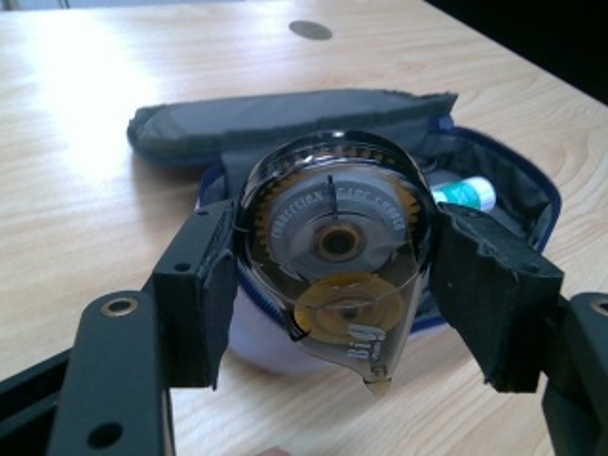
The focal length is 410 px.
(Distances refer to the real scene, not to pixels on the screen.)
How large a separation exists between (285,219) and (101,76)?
0.29 metres

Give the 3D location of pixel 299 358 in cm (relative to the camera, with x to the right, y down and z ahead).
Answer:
(-0.2, 5.1, 16.1)

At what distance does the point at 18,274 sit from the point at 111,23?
0.29 metres

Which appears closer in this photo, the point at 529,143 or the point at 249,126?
the point at 249,126

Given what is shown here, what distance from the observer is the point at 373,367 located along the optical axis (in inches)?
4.94

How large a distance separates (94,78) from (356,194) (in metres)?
0.30

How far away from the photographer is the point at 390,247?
0.324 feet

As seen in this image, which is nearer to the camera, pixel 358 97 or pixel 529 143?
pixel 358 97

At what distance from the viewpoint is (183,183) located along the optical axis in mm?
255

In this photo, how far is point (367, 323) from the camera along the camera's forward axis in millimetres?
110

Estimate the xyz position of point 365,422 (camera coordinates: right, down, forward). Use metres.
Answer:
(0.027, 0.084, 0.178)

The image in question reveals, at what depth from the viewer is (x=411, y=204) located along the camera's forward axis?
96 mm

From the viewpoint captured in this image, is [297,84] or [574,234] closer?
[574,234]

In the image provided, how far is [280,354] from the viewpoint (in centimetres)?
16.3

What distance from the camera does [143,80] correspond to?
323 millimetres

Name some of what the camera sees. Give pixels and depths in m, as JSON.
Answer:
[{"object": "correction tape dispenser", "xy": [333, 253], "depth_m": 0.099}]

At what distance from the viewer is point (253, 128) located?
0.23 meters

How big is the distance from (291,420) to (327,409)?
17mm
